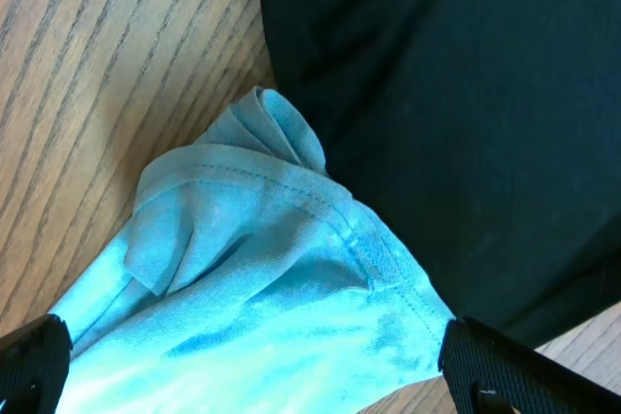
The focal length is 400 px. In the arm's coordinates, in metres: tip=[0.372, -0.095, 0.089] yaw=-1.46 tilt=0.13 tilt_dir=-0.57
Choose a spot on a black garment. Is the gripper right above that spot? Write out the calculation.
Black garment: pixel (465, 75)
Going straight down, the gripper lands at: (241, 223)
Offset right in the picture ≈ 0.097 m
Offset up in the picture ≈ 0.056 m
Picture right, in the arm's axes = (cos(yaw), sin(yaw)) = (cos(-1.46), sin(-1.46)) = (0.111, -0.994)
Picture up, in the arm's axes = (-sin(yaw), cos(yaw)) = (0.994, 0.111)
Move = offset right × picture right + offset up × picture up = 0.097 × (0.111, -0.994) + 0.056 × (0.994, 0.111) = (0.066, -0.090) m
New position = tip + move = (0.372, -0.095) + (0.066, -0.090) = (0.438, -0.185) m
Distance to move = √(0.066² + (-0.090)²) = 0.112 m
Lined up (within 0.02 m)? 0.112 ≥ 0.02, so no
